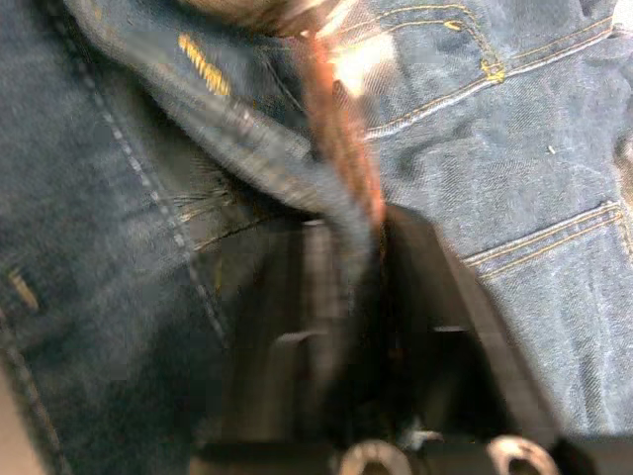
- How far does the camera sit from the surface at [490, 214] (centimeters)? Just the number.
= 12.0
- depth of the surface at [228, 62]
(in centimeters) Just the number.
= 9.7
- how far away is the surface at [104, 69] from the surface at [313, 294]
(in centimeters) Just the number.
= 7.5
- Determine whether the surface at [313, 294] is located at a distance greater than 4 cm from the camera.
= Yes.
